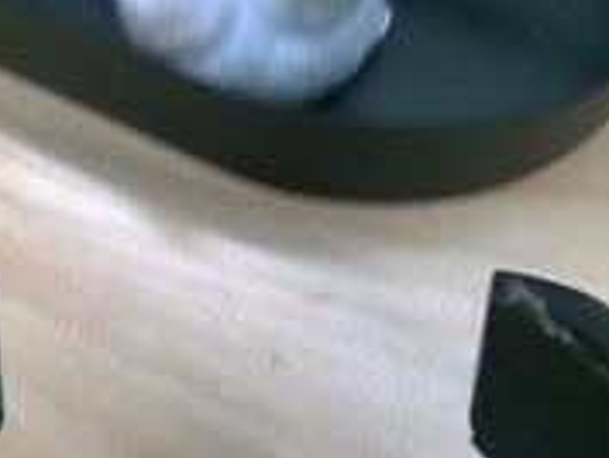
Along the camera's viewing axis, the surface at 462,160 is 15.6 cm out.
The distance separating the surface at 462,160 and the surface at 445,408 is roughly 4.9 cm.
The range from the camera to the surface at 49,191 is 16.1 cm.
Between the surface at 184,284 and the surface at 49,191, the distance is 3.8 cm.
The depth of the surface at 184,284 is 15.4 cm.
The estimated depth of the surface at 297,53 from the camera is 16.0 cm.
